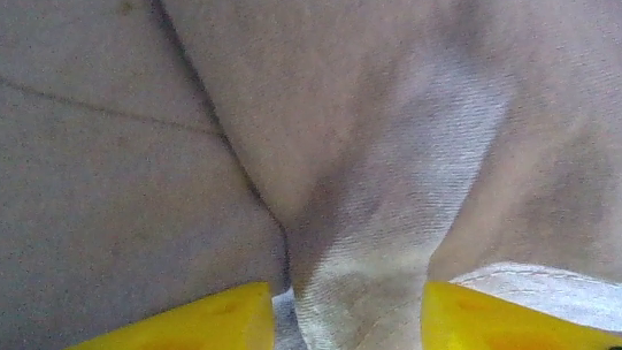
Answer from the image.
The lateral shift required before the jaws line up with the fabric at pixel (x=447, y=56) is 2 centimetres right.
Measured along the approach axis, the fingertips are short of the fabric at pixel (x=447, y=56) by 2 centimetres.
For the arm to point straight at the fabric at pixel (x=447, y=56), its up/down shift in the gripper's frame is 5 centimetres up.
